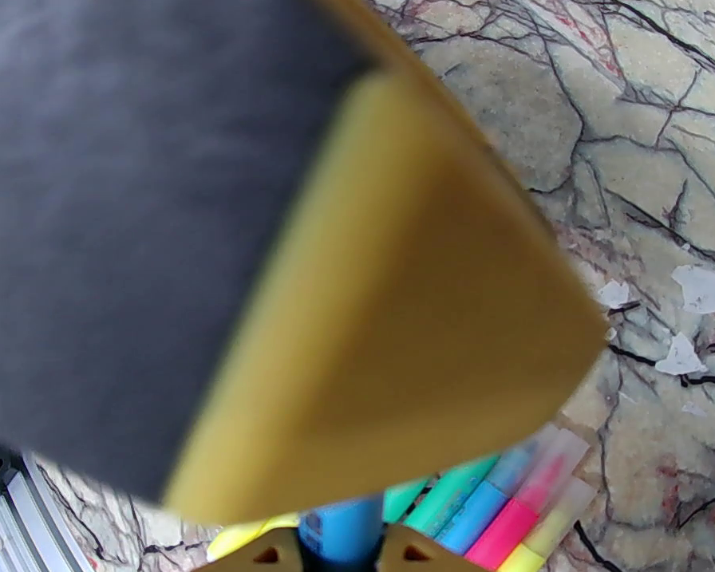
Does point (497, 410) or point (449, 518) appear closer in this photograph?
point (497, 410)

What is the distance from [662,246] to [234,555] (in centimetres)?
23.6

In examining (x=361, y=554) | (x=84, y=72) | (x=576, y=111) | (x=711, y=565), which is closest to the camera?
(x=84, y=72)

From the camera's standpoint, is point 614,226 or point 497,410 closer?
point 497,410

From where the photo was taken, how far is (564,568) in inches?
7.52

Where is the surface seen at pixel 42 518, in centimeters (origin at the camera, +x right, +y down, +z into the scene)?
(-20.5, 15.8, 28.0)

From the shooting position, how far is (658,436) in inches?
7.84

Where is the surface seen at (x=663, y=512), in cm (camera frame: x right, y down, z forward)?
(13.2, 10.0, 18.5)

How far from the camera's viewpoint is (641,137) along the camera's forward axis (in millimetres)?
254

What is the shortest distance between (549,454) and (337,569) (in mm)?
145

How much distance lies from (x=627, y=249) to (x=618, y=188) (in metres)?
0.04

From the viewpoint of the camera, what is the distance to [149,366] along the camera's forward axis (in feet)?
0.10

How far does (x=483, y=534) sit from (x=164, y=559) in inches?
6.59

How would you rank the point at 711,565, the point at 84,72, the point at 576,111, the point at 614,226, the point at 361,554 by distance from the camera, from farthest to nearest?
the point at 576,111 > the point at 614,226 > the point at 711,565 > the point at 361,554 > the point at 84,72

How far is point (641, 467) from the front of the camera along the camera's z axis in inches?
7.76

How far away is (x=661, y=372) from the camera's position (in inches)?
8.24

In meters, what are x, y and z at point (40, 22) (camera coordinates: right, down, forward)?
(-0.019, -0.015, 0.024)

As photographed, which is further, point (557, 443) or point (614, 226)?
point (614, 226)

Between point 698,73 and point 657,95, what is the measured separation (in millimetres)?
39

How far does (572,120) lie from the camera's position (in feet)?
0.90

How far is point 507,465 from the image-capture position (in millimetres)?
208

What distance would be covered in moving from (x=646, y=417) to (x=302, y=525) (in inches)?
7.17

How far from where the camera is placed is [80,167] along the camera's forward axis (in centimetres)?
2.7
